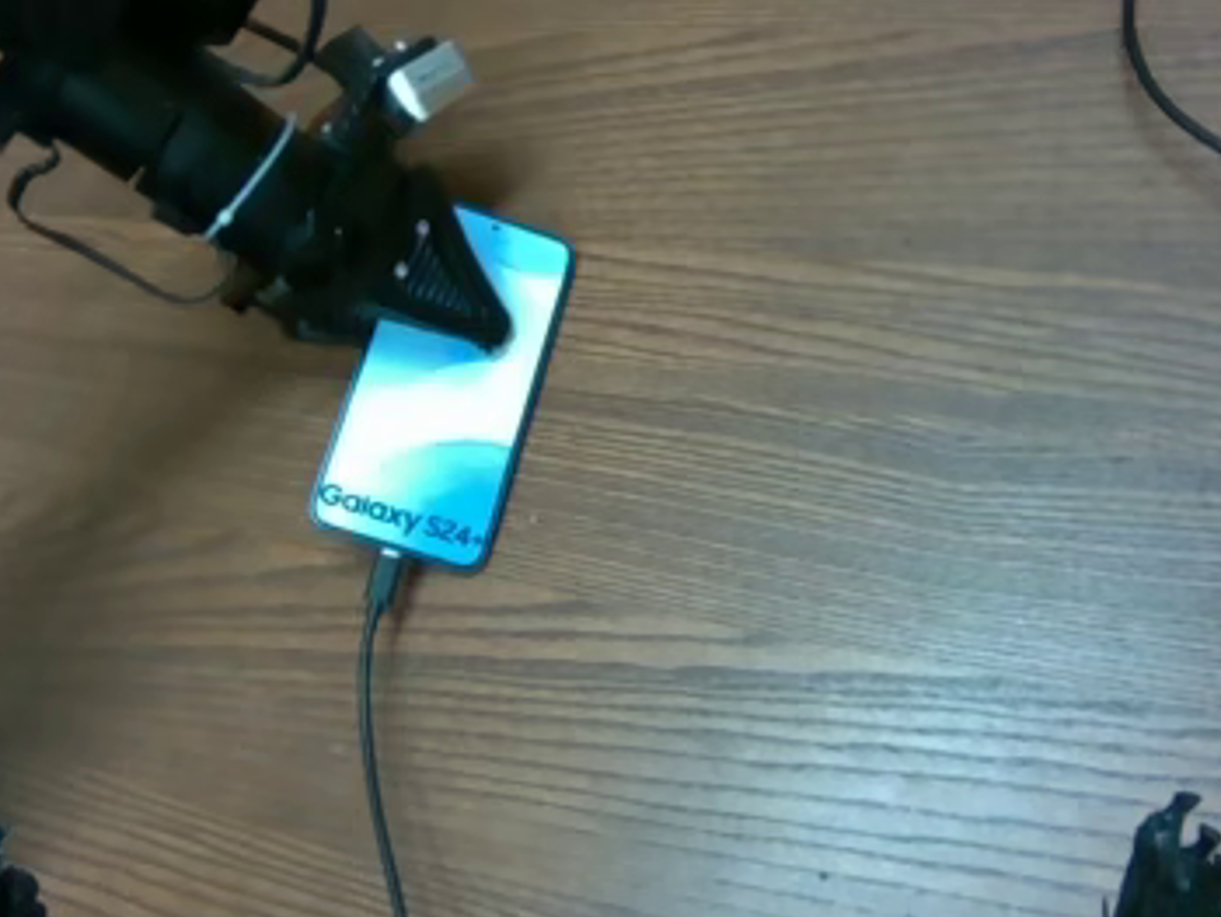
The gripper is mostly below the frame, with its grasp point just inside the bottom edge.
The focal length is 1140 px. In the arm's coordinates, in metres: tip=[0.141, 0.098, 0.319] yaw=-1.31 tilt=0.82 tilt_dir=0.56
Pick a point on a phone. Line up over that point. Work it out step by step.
Phone: at (430, 430)
Where the gripper would land: (851, 893)
Offset right in the image ~ -0.163 m
Offset up in the image ~ 0.188 m
Image right, in the arm's axes = (cos(yaw), sin(yaw)) = (cos(-1.31), sin(-1.31)) = (0.258, -0.966)
Image up, in the arm's axes = (-sin(yaw), cos(yaw)) = (0.966, 0.258)
Move = offset right * image right + offset up * image up = -0.163 * (0.258, -0.966) + 0.188 * (0.966, 0.258) = (0.140, 0.206) m
Target = tip + move = (0.141, 0.098) + (0.140, 0.206) = (0.281, 0.304) m
Length of the move = sqrt(0.140**2 + 0.206**2) = 0.249 m
Lined up already (within 0.02 m)? 0.249 >= 0.02, so no
